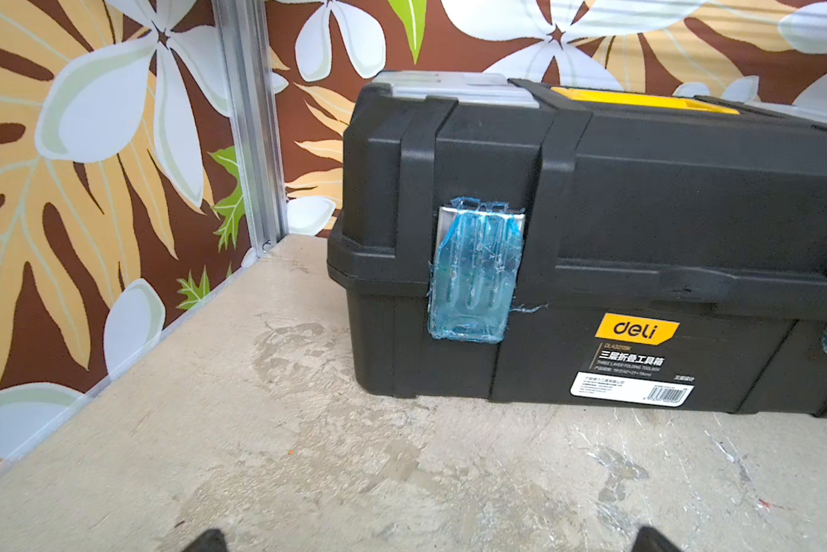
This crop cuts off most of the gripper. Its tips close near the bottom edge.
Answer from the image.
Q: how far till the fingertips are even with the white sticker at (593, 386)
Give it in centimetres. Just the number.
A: 17.4
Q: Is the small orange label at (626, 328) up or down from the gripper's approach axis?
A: down
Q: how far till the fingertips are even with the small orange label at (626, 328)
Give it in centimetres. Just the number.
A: 16.5
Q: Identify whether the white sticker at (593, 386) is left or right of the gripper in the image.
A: right
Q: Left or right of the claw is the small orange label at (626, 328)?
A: right
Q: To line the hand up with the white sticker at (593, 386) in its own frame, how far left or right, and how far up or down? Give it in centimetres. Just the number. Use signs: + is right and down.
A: 11.2, 8.0
